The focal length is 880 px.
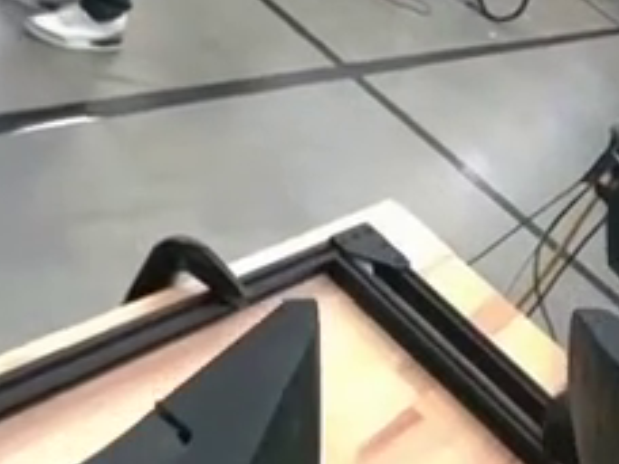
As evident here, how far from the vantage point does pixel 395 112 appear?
10.256 feet

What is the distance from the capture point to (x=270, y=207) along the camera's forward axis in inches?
92.27

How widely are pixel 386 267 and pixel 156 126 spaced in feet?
5.57

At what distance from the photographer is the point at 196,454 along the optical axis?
0.07m

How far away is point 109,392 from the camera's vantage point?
582 millimetres

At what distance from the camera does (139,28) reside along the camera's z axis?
2746mm

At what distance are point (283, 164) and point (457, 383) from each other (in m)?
1.84

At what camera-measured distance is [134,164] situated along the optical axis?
223.1 centimetres

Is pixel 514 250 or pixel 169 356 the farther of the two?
pixel 514 250

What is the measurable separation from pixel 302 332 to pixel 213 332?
1.891ft

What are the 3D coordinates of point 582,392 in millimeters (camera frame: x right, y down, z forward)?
(31, 18, 98)

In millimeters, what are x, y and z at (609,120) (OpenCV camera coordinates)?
(1448, -537, 4122)

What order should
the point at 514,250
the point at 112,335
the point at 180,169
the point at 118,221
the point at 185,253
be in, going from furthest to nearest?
the point at 514,250
the point at 180,169
the point at 118,221
the point at 185,253
the point at 112,335

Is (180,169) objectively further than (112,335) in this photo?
Yes

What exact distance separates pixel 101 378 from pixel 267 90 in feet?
7.55

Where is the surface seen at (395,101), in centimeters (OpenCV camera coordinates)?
(31.5, -47.6, 317.5)

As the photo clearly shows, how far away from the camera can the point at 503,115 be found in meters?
3.56

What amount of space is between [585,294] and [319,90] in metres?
1.10

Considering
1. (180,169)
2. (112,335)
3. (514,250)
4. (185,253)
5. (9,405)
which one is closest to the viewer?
(9,405)

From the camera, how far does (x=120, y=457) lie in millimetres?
69

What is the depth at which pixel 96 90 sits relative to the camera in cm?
239.6

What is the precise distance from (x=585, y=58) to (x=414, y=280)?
4277 millimetres
